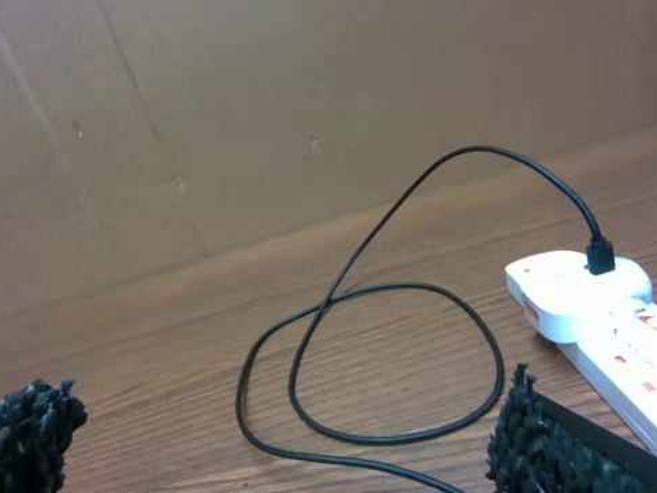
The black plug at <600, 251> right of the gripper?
Yes.

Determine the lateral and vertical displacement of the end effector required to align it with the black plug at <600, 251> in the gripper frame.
It's 18.5 centimeters right and 4.2 centimeters down in the gripper's frame.

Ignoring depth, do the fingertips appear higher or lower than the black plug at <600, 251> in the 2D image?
In the 2D image, the fingertips appear lower than the black plug at <600, 251>.

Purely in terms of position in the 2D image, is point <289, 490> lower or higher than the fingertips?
Point <289, 490> is lower in the 2D image.

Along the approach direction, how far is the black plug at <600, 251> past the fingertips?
It's 16.7 centimeters.

